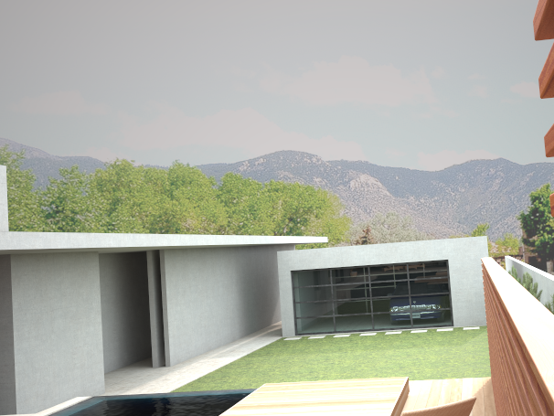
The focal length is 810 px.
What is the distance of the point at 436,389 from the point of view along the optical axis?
11.1 meters

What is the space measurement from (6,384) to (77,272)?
2.96 m

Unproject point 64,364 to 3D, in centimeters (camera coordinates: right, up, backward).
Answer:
(-400, -296, -1585)

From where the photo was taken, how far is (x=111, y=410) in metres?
11.7

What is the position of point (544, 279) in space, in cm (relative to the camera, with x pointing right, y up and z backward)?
(590, -158, -1746)

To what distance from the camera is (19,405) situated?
14.3 m

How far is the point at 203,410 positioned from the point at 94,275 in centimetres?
689

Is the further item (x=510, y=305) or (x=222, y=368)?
(x=222, y=368)

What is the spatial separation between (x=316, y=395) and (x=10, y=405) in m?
6.55

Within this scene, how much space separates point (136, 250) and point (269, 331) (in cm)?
901

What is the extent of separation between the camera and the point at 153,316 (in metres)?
21.2

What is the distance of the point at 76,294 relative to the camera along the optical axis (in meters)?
16.5

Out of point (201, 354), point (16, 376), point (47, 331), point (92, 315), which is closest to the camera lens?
point (16, 376)

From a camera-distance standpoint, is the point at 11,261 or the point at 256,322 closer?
the point at 11,261

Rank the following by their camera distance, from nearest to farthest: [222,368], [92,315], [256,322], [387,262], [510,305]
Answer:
1. [510,305]
2. [92,315]
3. [222,368]
4. [387,262]
5. [256,322]

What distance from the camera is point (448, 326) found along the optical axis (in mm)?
25310

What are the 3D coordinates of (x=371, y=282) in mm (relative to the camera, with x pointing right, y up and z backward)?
(3055, -2414, -25943)

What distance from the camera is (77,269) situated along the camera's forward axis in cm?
1660

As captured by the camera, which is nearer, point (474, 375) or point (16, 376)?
point (16, 376)

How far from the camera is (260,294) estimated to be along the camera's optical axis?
29.9 metres

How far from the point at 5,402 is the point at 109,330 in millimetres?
6908

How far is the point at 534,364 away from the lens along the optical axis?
1.78m

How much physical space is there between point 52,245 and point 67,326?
3.80m
